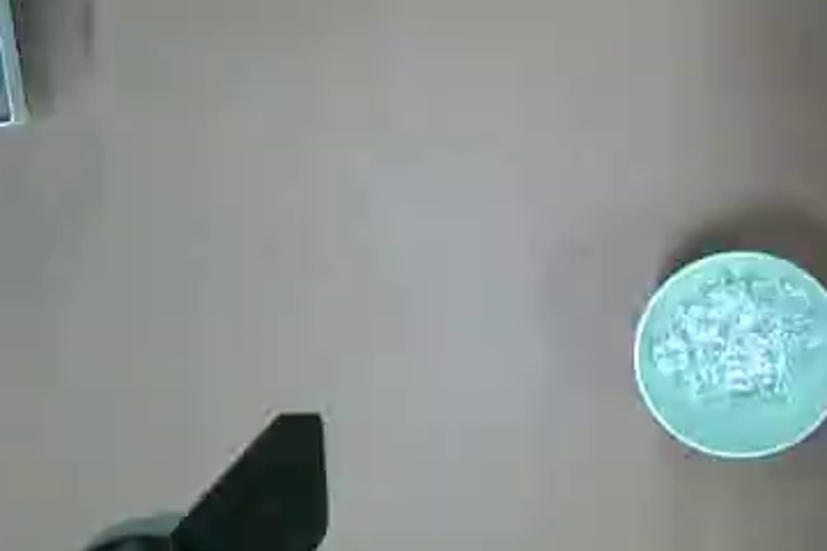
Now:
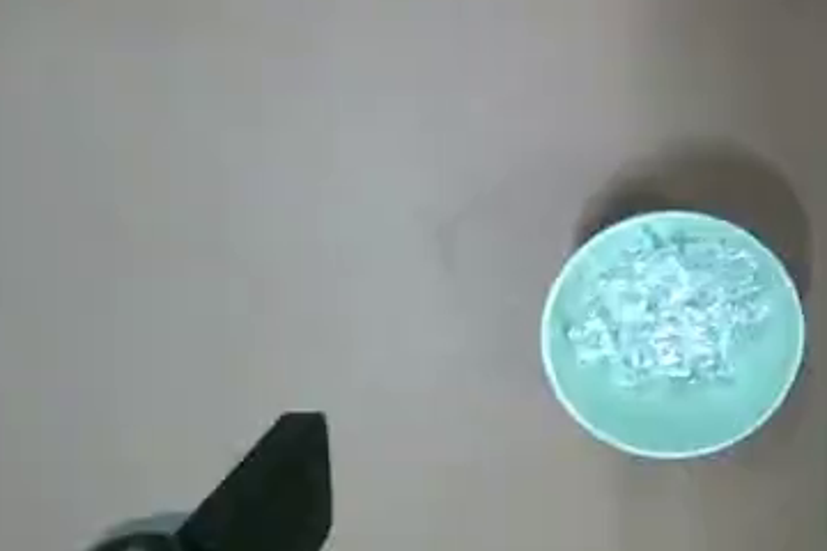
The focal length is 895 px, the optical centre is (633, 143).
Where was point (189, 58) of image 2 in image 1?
[360, 111]
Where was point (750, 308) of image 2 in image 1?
[803, 337]
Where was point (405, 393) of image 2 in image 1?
[512, 396]
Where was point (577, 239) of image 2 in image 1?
[663, 272]
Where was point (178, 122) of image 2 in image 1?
[346, 162]
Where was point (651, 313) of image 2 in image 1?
[722, 336]
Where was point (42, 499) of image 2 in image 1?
[204, 469]
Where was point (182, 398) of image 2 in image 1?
[328, 390]
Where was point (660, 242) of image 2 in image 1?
[732, 278]
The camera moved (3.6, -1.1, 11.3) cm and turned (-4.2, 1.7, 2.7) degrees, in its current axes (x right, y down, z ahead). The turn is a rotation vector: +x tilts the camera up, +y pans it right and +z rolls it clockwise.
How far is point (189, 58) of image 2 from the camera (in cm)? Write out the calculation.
Same point in image 1: (360, 111)
Lens distortion: small
With the camera's turn undone = (360, 111) rotated by (4.2, -1.7, -2.7) degrees = (327, 58)
Shift in x = 327 − 189 = 138 px
Pixels from centre = 327 − 633 = -306 px
Depth = (focal length × move right − pixels from centre × move ahead) / shift = (895 × 3.6 − (-306) × 11.3) / 138 = (3222 − (-3457.8)) / 138 = 6679.8 / 138 = 48.4 cm
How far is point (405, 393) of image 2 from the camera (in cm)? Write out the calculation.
Same point in image 1: (512, 396)
Lens distortion: small
With the camera's turn undone = (512, 396) rotated by (4.2, -1.7, -2.7) degrees = (498, 333)
Shift in x = 498 − 405 = 93 px
Pixels from centre = 498 − 633 = -135 px
Depth = (focal length × move right − pixels from centre × move ahead) / shift = (895 × 3.6 − (-135) × 11.3) / 93 = (3222 − (-1525.5)) / 93 = 4747.5 / 93 = 51.0 cm
